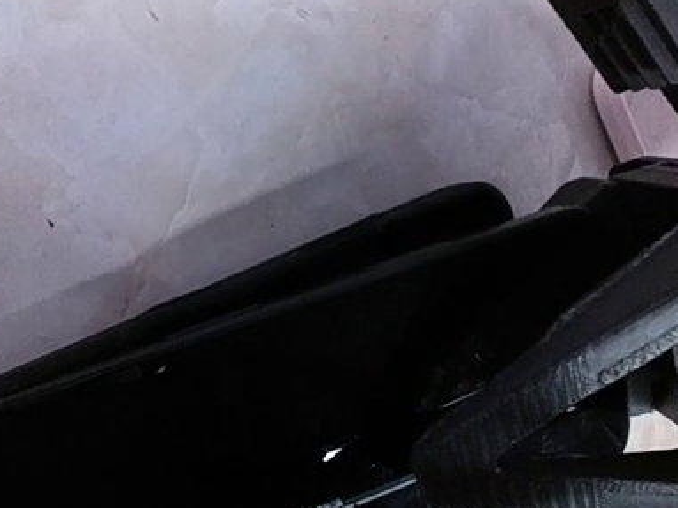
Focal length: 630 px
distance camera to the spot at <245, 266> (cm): 13
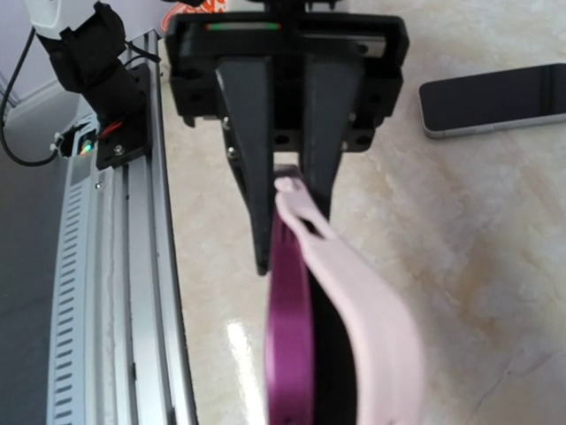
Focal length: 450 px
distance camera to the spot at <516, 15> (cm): 44
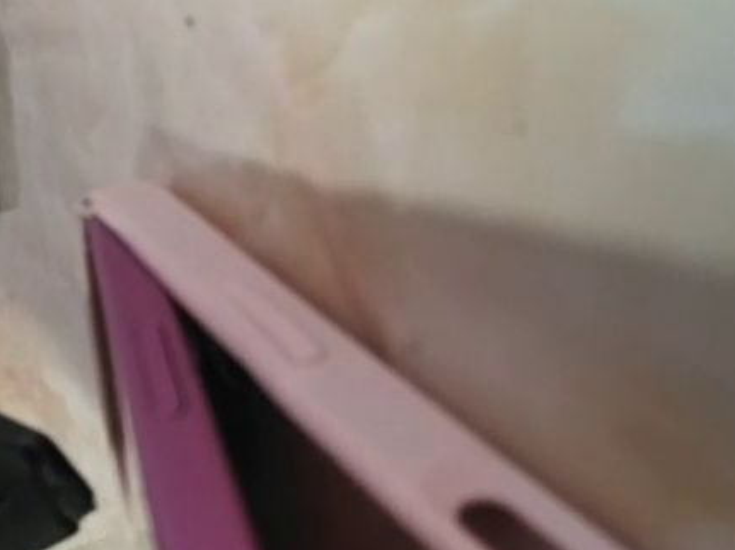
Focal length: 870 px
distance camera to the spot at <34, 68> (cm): 18
